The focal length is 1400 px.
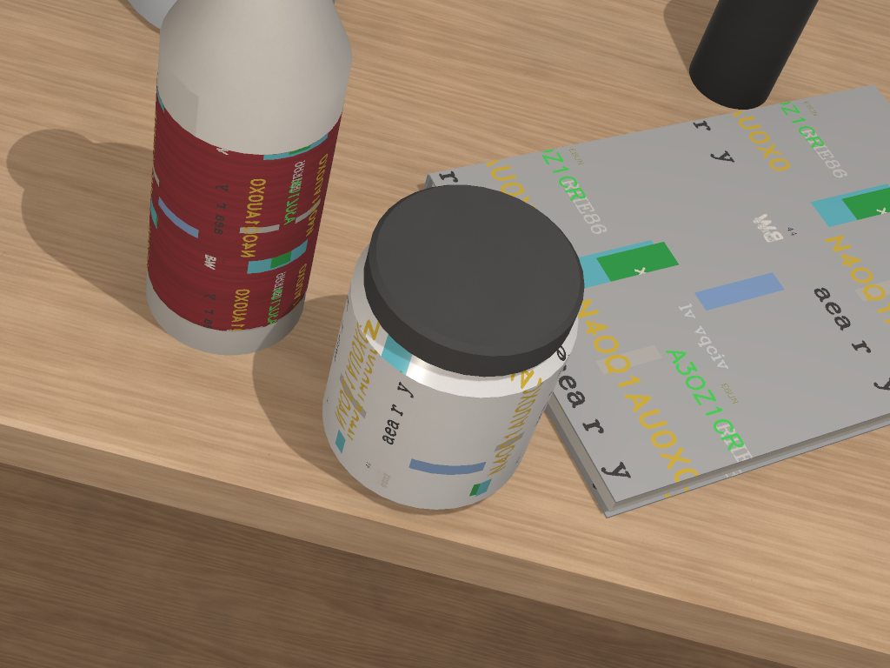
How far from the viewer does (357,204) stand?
22.80 inches

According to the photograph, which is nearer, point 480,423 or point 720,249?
point 480,423

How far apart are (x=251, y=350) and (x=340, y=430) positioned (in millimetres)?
58

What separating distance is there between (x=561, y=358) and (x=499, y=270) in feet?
0.116

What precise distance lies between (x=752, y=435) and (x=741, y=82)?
0.648 feet

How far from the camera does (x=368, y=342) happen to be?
0.442 meters

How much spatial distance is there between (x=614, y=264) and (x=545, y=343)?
14.8 centimetres

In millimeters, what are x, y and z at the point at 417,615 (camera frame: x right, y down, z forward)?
(-23, 234, 1164)

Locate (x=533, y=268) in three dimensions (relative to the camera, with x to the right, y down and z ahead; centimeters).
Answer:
(2.8, -2.1, 44.7)

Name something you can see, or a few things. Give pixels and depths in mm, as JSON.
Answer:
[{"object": "book", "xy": [718, 290], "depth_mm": 575}]

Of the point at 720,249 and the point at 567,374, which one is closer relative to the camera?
the point at 567,374

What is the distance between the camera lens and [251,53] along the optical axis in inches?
16.32

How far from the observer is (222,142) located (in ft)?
1.423

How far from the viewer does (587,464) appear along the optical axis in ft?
1.701

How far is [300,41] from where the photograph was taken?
418 millimetres

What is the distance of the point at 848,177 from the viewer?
2.078 feet

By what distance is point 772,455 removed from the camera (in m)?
0.538

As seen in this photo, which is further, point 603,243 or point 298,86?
point 603,243
